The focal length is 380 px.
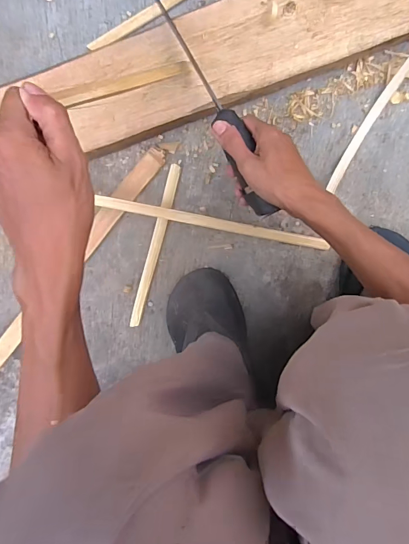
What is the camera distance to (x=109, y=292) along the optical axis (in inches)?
23.35

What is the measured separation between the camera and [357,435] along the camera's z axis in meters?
0.135

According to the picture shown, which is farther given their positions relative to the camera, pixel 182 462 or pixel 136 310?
pixel 136 310

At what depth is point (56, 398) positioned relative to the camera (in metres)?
0.303

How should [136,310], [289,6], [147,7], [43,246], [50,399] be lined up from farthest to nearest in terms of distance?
[136,310]
[147,7]
[289,6]
[50,399]
[43,246]

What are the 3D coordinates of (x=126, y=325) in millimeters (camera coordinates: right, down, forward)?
(-116, 75, 606)

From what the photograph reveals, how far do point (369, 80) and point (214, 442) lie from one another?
470 mm

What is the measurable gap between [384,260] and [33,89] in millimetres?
316

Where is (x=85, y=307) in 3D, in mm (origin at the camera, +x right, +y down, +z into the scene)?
(-177, 47, 600)

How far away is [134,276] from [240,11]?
15.29 inches

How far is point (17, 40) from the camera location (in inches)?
20.07

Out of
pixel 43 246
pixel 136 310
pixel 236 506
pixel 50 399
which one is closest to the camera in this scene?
pixel 236 506

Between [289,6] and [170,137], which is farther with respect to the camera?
[170,137]

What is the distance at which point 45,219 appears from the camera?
0.876 feet

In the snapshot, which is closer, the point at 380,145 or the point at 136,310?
the point at 380,145

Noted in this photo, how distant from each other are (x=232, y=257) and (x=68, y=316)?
0.988 feet

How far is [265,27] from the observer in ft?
1.368

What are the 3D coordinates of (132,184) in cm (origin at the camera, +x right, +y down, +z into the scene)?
(-10.1, -12.7, 53.2)

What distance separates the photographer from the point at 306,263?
54.0 cm

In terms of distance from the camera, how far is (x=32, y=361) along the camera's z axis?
30.1 cm

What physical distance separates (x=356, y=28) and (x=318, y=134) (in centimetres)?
13.5

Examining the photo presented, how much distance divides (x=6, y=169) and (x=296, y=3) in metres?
0.378

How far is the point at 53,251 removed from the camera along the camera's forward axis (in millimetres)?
275
